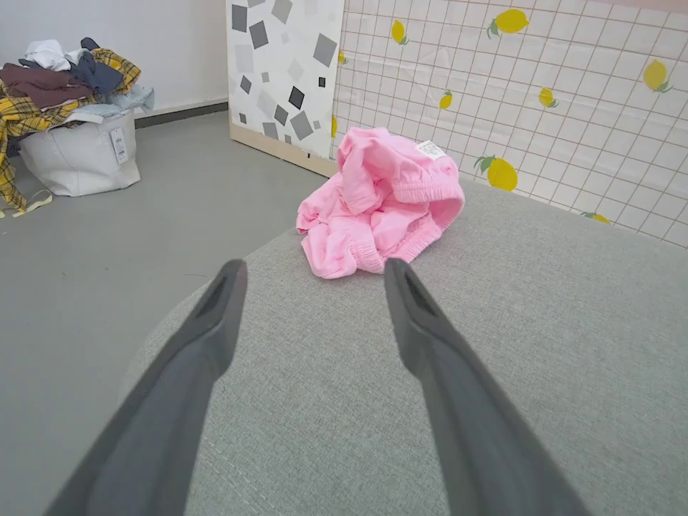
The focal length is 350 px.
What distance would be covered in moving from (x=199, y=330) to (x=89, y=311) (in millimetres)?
822

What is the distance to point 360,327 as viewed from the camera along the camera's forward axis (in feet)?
0.912

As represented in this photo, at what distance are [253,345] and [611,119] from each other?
0.937 meters

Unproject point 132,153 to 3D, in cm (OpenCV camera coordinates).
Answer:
(-72.0, -35.8, 110.3)

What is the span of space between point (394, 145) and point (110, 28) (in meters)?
1.633

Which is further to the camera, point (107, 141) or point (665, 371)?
point (107, 141)

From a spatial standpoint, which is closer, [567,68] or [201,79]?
[567,68]

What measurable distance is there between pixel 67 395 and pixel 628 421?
29.57 inches

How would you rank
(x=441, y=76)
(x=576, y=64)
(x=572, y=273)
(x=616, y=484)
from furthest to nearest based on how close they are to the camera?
(x=441, y=76) > (x=576, y=64) > (x=572, y=273) > (x=616, y=484)

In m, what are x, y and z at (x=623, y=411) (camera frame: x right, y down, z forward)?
(0.179, 0.098, 0.242)

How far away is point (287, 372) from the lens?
0.800 ft

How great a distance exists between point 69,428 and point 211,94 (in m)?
1.737

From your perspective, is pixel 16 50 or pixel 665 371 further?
pixel 16 50

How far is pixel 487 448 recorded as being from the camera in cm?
6.0

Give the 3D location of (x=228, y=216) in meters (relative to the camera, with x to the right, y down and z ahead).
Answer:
(-0.363, -0.133, 1.061)

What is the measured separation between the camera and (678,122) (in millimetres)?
757

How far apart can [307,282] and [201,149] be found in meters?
1.402

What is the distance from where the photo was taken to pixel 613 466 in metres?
0.215

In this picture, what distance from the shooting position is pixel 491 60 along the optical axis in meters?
0.875

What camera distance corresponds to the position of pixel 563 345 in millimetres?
280

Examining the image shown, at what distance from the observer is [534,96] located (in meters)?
0.867

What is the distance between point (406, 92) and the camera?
101.7 centimetres

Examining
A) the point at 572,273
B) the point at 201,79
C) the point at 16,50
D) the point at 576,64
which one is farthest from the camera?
the point at 201,79
